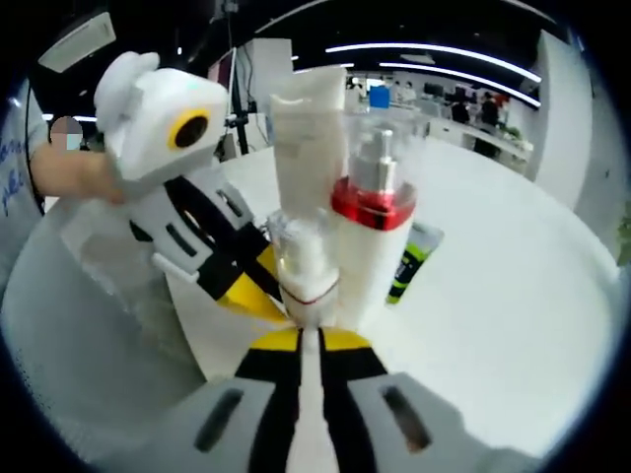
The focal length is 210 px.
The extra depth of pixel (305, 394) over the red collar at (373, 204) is four centimetres.
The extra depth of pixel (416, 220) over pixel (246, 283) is sixteen centimetres.
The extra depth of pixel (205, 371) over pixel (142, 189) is four centimetres.
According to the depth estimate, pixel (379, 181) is eight centimetres from the camera.
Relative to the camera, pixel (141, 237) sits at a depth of ten centimetres.
